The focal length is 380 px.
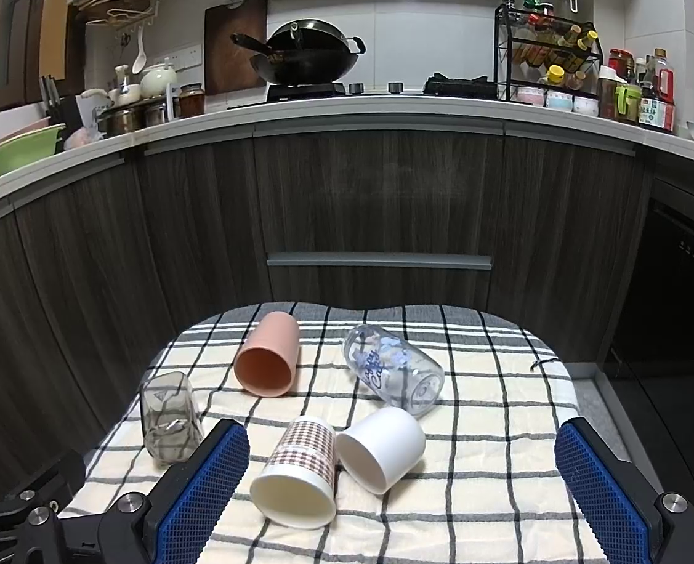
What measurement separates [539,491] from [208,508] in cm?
33.4

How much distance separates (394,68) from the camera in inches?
48.99

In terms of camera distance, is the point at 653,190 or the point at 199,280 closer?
the point at 653,190

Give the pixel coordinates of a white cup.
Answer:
(382, 449)

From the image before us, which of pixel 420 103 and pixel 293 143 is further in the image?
pixel 293 143

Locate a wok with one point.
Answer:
[304,56]

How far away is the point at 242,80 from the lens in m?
1.318

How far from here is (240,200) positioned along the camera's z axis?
0.956 m

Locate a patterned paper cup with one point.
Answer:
(298, 474)

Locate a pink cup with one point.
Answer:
(267,355)

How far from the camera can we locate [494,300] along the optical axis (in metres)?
0.972

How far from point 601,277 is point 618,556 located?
104.5 cm

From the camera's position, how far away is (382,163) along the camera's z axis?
0.862 m

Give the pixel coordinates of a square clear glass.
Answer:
(170,417)

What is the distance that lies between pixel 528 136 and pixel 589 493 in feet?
2.879

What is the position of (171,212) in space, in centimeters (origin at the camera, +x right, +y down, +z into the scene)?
(-50.8, -20.4, 99.7)

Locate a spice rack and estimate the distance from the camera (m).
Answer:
[547,49], 0.961 m

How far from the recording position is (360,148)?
0.854 metres

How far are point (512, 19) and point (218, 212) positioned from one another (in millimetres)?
1116

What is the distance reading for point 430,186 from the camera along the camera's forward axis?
87.0cm

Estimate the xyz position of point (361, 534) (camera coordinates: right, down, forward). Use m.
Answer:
(0.006, 0.218, 0.277)

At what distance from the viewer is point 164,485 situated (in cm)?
7.5

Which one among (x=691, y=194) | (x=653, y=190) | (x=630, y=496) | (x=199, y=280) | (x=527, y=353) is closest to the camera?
(x=630, y=496)
